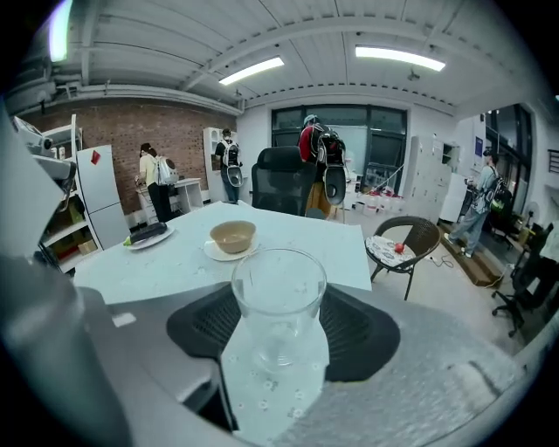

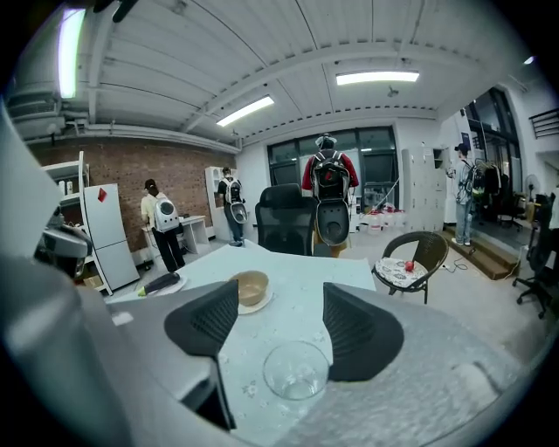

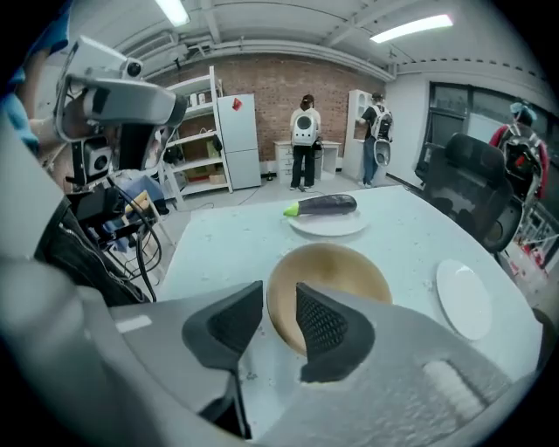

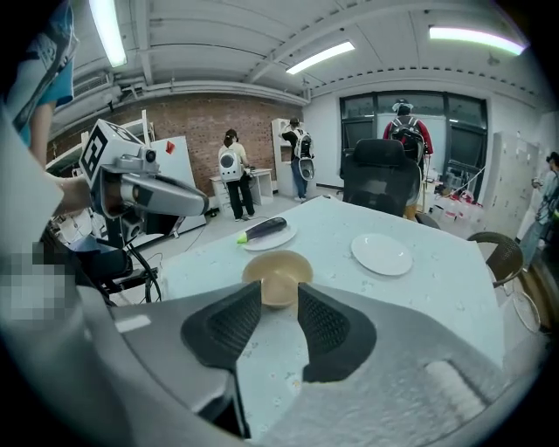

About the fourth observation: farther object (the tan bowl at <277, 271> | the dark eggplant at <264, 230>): The dark eggplant
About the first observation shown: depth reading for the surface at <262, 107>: 3.0 metres
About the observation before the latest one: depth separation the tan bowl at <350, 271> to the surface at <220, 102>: 1.3 metres
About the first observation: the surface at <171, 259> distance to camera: 0.3 metres
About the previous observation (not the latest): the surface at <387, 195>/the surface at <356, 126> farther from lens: The surface at <356, 126>
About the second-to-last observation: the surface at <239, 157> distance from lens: 2.0 metres
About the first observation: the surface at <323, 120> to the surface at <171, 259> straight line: 4.0 metres
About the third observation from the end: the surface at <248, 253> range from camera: 0.6 metres
